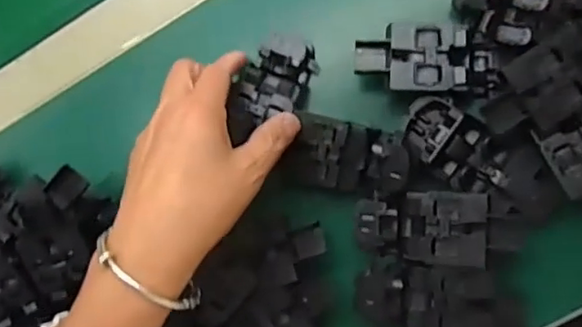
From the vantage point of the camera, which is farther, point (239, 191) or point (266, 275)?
point (266, 275)

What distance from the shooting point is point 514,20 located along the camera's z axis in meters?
0.355

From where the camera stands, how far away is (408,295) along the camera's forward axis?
1.181ft

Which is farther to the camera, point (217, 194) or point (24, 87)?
point (24, 87)

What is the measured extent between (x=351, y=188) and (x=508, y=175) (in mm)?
96

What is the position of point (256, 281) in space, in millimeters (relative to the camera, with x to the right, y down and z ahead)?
(-22, 75, 369)

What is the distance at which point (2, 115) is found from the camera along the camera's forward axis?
43.3cm

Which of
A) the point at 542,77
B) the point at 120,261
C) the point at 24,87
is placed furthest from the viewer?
the point at 24,87

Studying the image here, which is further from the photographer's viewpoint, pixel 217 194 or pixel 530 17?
pixel 530 17

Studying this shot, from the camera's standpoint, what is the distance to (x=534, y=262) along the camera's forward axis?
1.193ft

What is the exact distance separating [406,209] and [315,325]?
92 mm

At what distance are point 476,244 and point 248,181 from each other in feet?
0.463

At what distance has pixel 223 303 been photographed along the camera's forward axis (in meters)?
0.368

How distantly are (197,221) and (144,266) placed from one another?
0.035 metres

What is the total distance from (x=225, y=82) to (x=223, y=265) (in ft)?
0.376

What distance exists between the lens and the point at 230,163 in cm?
31.8

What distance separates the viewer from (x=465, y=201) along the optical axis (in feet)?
1.159

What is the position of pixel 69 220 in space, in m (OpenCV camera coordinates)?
(-0.143, 0.037, 0.375)

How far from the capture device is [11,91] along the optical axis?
17.02 inches

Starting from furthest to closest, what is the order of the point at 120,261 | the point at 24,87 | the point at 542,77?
the point at 24,87, the point at 542,77, the point at 120,261

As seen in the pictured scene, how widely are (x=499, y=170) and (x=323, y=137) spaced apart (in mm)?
111

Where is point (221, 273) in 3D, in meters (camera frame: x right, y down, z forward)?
(-0.044, 0.070, 0.369)

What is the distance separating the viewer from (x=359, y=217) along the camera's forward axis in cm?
37.4
